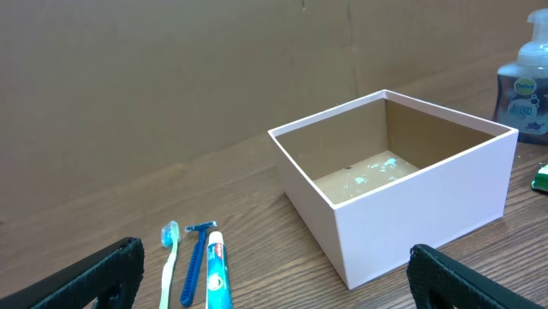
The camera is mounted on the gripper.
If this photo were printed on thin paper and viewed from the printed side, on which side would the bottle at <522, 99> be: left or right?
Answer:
right
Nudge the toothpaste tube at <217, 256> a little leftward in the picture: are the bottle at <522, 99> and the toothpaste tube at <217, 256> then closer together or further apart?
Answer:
further apart
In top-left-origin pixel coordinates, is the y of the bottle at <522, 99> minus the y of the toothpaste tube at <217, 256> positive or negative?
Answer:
negative
